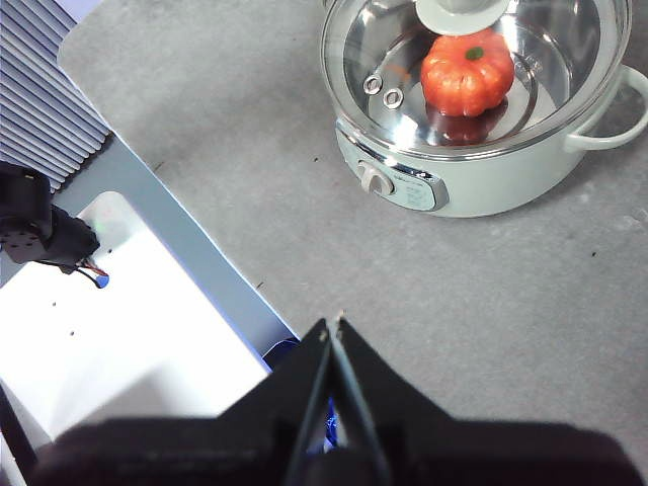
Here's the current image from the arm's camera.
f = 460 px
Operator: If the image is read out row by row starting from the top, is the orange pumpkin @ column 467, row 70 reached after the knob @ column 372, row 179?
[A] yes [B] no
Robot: B
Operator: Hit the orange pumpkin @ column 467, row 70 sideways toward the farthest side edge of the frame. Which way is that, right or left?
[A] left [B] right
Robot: A
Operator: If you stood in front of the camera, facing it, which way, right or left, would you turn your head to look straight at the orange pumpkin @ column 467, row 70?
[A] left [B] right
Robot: A
